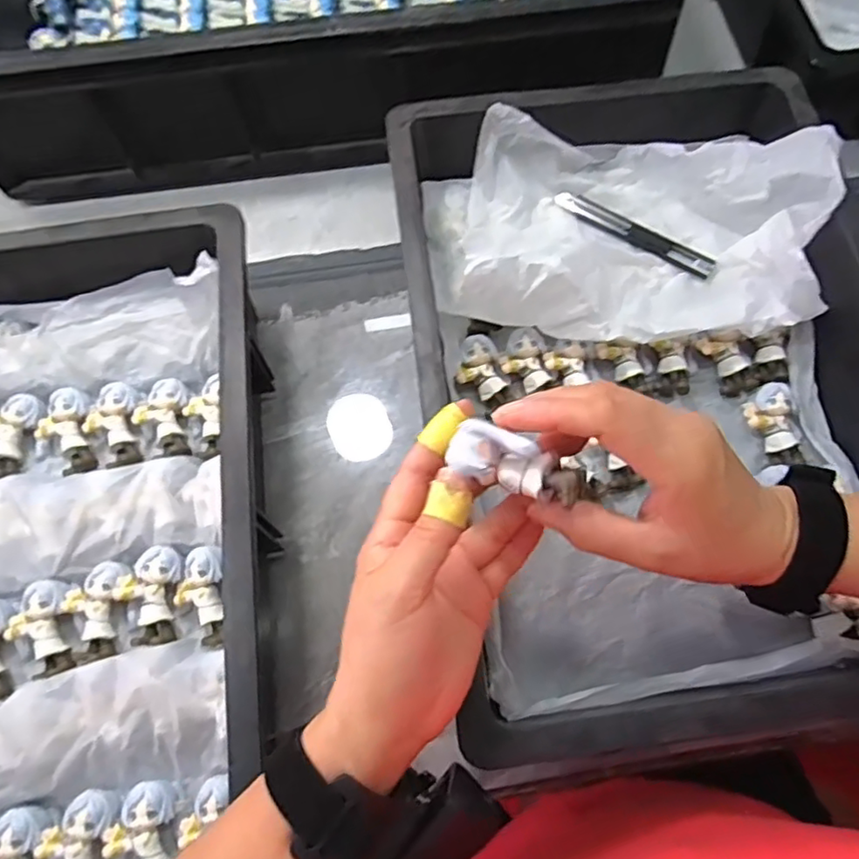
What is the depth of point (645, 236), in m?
0.478
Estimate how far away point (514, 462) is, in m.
0.251
